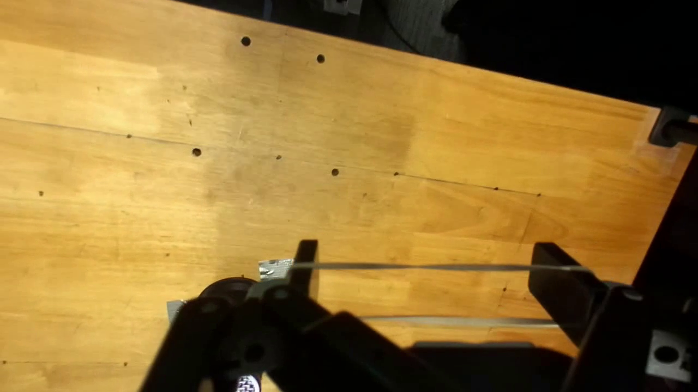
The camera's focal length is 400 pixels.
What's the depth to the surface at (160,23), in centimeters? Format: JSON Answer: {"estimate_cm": 38.8}
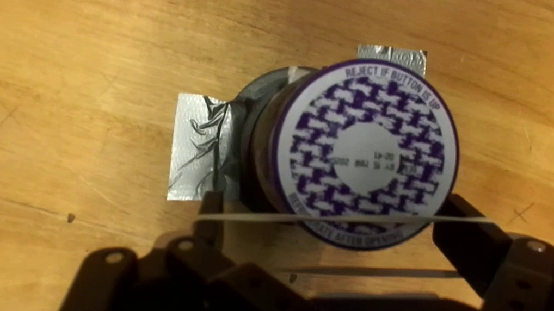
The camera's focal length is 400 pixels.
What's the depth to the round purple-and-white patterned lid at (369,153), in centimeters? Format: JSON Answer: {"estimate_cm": 13.2}
